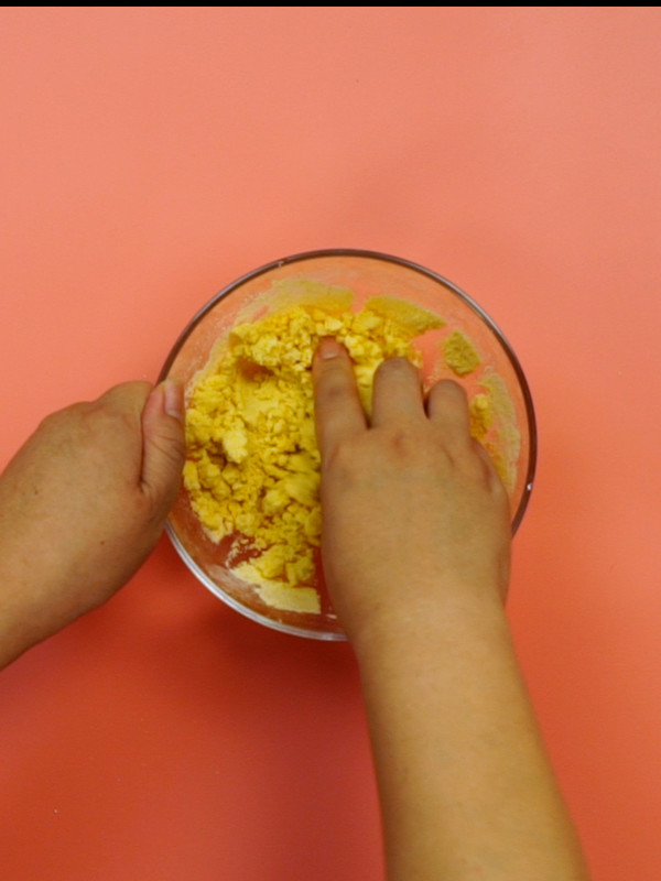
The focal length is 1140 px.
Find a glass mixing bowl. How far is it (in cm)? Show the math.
Position in the image: (364, 285)
Edge pixels: (179, 553), (469, 298)
Size in pixels = sqrt((469 - 179)^2 + (553 - 298)^2) = 386 px
Real size ≈ 18.0 cm
Depth = focal length * real size / size in pixels = 1140 * 18.0 / 386 = 53.2 cm
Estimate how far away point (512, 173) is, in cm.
58.6
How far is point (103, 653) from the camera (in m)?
0.546
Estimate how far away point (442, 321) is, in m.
0.543
